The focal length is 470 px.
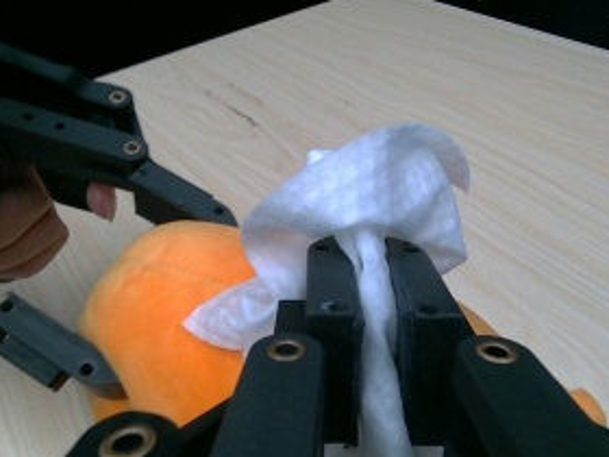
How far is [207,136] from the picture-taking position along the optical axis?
40.1cm

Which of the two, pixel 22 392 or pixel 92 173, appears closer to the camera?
pixel 92 173

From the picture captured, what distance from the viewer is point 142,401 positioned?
0.103m

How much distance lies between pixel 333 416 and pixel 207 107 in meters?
0.401

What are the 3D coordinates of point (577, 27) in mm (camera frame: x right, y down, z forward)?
(793, -585, 1359)

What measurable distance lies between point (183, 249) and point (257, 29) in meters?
0.520

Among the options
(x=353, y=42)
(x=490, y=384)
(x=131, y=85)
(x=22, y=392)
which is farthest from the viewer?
(x=353, y=42)

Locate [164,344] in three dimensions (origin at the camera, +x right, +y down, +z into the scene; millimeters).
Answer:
(-31, 26, 105)

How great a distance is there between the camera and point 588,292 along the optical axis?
0.249 meters

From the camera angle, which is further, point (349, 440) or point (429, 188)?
point (429, 188)

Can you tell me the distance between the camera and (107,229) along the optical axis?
321 millimetres

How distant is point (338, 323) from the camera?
0.237ft

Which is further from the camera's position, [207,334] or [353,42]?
[353,42]

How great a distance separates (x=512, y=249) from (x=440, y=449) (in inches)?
8.83

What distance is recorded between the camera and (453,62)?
471 millimetres

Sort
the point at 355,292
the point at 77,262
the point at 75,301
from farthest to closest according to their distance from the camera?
the point at 77,262
the point at 75,301
the point at 355,292

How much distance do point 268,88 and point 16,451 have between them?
35.4 cm

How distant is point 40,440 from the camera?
0.703 feet

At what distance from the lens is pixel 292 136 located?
15.36 inches

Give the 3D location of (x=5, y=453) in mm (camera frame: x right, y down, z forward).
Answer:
(-134, 101, 211)

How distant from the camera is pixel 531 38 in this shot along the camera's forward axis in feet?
1.649

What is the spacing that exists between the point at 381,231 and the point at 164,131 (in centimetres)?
35.3

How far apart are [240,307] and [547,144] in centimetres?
32.9
